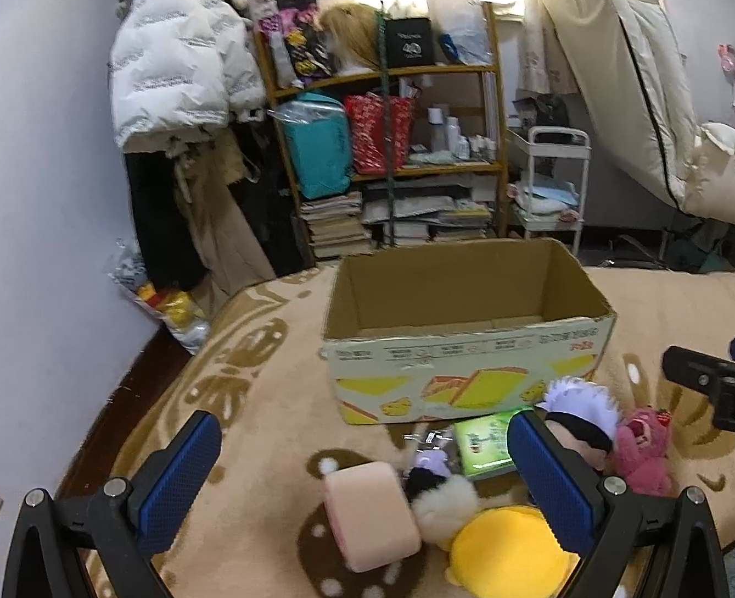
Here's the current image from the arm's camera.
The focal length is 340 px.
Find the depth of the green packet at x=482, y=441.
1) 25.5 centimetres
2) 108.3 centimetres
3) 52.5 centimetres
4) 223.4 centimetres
1)
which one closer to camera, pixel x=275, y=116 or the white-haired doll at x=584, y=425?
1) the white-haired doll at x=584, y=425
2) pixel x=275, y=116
1)
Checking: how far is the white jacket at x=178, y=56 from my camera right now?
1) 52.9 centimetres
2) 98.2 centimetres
1)
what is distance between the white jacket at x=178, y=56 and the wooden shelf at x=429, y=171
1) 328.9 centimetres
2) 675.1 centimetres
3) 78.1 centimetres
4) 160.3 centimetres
3)
